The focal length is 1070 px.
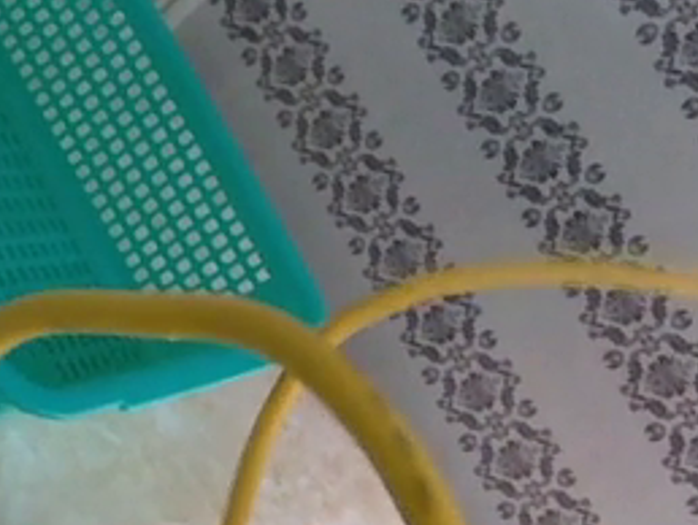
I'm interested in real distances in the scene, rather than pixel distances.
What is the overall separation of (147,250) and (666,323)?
35.8cm

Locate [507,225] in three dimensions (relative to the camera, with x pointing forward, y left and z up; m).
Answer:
(0.798, -0.117, 0.025)

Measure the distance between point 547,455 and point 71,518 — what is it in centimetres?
38.7

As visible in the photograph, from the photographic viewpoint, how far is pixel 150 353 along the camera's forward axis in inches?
25.36

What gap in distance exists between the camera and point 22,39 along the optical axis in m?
0.689

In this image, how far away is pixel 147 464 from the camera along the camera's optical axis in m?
0.597

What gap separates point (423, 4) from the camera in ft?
2.699

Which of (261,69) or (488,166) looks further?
(261,69)

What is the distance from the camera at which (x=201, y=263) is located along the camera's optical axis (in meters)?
0.646

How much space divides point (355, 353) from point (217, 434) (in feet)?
0.731

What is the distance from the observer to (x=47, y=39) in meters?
0.684

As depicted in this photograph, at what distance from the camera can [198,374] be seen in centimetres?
50.1

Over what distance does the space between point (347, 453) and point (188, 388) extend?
0.959 feet

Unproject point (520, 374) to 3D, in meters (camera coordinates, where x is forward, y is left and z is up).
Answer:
(0.796, -0.129, -0.085)

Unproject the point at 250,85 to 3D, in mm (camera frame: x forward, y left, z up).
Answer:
(900, 80, 141)

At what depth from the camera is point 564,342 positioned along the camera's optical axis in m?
0.779

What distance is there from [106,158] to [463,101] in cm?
27.8

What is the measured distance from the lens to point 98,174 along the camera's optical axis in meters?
0.669

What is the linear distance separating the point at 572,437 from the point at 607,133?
0.218m
